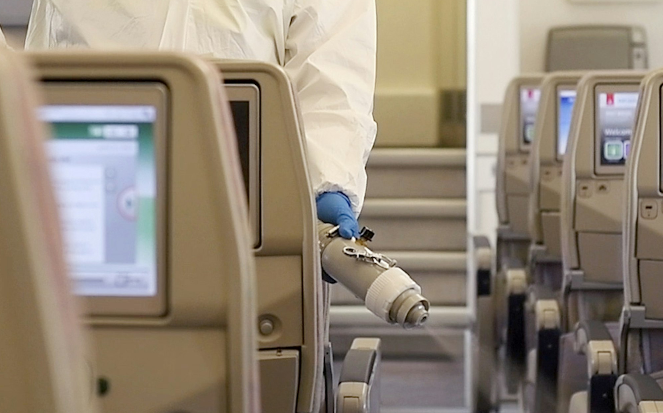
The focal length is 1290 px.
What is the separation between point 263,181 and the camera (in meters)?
2.16

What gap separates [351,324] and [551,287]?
2.71 meters

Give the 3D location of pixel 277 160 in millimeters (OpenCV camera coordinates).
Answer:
(-90, -78, 2148)

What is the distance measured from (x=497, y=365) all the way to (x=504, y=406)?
1.66 feet

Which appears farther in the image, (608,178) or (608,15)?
(608,15)

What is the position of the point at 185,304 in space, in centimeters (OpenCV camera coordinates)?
(-16, 11, 145)

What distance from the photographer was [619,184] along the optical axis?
15.0 ft

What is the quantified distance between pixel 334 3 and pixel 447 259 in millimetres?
5609

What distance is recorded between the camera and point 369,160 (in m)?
9.23

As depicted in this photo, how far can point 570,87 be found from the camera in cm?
557

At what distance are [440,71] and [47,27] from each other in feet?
26.9

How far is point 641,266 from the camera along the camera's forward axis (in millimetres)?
3653

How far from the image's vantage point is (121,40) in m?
2.91

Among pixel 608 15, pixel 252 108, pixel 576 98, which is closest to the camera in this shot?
pixel 252 108

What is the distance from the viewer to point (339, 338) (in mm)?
8150

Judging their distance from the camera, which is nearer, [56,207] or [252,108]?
[56,207]

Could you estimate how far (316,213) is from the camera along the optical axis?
7.63ft

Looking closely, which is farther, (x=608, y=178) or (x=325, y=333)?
(x=608, y=178)

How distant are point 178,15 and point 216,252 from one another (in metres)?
1.59

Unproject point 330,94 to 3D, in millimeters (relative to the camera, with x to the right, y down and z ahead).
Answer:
(-1, -253, 2908)

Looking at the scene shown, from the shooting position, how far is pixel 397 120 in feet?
35.5

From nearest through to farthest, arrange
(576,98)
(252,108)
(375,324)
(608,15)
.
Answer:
(252,108), (576,98), (375,324), (608,15)

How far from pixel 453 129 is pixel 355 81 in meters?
8.11
